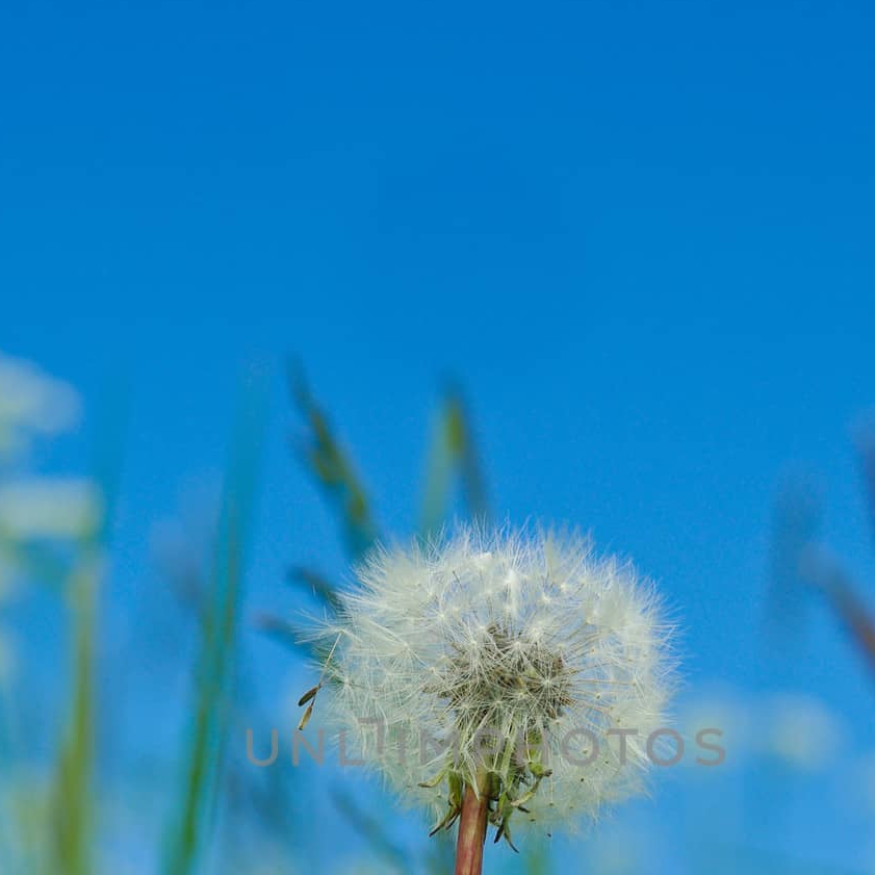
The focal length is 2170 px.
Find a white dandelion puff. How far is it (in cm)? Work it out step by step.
Location: (502, 674)
Edge pixels: (318, 638), (665, 708)
Size in pixels = sqrt((665 - 318)^2 + (708 - 638)^2) = 354 px
Actual size ≈ 4.4 cm
Distance = focal length * actual size / size in pixels = 2170 * 4.4 / 354 = 27.0 cm
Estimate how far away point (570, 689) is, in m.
0.265
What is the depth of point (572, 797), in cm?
26.9
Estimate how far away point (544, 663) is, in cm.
26.7
